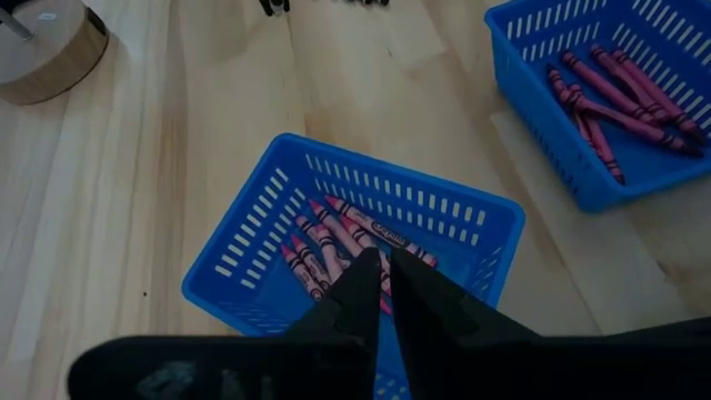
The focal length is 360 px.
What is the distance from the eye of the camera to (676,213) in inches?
8.44

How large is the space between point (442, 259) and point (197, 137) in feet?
0.791

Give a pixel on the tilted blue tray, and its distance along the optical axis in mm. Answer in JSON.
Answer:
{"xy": [256, 232], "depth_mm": 229}

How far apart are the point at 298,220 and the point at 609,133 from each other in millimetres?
221

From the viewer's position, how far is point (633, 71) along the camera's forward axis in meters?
0.251

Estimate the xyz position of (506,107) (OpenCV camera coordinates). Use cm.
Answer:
(11.2, -7.3, 27.2)

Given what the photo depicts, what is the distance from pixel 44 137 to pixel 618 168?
20.20 inches

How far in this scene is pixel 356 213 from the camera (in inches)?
9.63

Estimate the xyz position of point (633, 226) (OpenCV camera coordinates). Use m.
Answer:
(0.168, 0.014, 0.216)

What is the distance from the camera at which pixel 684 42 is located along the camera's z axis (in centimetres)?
22.3

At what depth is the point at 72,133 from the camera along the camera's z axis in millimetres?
364

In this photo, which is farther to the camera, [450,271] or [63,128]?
[63,128]

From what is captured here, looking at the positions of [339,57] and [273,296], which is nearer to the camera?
[273,296]

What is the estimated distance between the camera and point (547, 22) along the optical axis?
25.4cm

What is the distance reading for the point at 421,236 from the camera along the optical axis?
0.774ft

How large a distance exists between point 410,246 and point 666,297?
5.62 inches

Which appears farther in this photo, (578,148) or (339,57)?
(339,57)

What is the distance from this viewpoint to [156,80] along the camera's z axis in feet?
1.225
